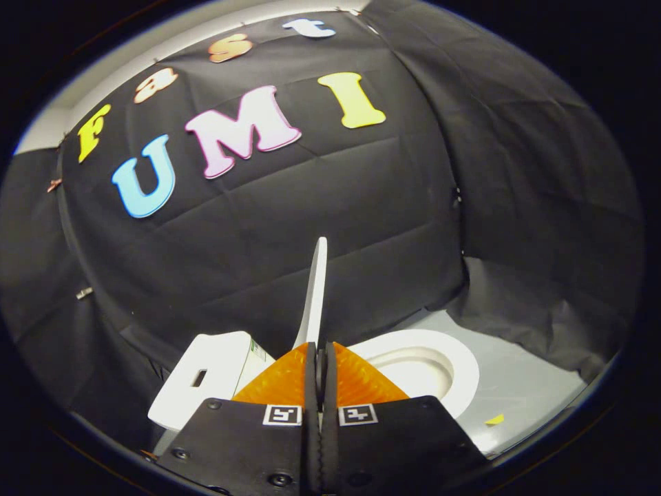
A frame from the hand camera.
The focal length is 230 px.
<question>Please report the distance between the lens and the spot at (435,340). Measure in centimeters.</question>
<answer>~40.9 cm</answer>
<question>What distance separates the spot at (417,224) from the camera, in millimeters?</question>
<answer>~764 mm</answer>
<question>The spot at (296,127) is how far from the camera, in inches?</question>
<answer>~24.2 in</answer>
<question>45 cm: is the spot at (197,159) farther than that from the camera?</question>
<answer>yes</answer>
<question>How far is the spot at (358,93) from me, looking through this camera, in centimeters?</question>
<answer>~59.7 cm</answer>
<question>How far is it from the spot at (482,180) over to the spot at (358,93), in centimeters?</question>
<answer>~55.8 cm</answer>
